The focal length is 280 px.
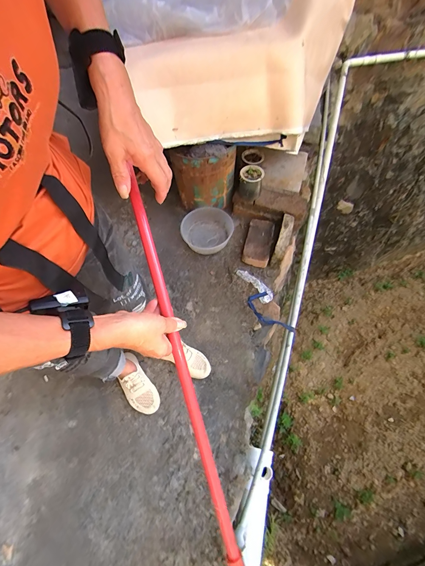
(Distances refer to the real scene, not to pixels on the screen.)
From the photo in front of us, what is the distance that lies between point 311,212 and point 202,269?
72.9 cm

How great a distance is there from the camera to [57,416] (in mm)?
1011

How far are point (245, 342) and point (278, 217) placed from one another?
23.96 inches

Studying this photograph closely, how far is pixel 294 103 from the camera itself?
1085mm

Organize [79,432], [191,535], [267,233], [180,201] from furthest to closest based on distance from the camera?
[180,201] > [267,233] > [79,432] > [191,535]

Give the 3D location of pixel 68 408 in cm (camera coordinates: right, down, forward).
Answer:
(-52.8, 46.0, 102.5)

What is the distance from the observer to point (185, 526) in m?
0.862

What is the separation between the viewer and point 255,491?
110.3 cm

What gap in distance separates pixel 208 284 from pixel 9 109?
1.075 metres

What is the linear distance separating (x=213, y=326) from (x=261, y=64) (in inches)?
39.17

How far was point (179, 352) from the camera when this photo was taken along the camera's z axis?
0.466 metres

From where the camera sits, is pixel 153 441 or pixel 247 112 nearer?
pixel 153 441

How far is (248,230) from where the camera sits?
1.330m

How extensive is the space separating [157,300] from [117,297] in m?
0.214

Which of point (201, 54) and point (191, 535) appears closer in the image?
point (191, 535)

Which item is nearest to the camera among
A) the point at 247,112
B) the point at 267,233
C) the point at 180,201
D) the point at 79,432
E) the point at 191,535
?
the point at 191,535

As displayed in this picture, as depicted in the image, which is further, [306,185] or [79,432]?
[306,185]

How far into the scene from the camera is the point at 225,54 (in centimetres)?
100.3

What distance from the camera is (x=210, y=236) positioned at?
136.0 centimetres

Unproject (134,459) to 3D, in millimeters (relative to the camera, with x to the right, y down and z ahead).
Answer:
(-265, 601, 951)

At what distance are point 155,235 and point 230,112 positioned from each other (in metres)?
0.631

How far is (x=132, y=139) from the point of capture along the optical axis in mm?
354

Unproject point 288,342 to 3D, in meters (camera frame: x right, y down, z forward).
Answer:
(0.348, 0.276, 1.290)
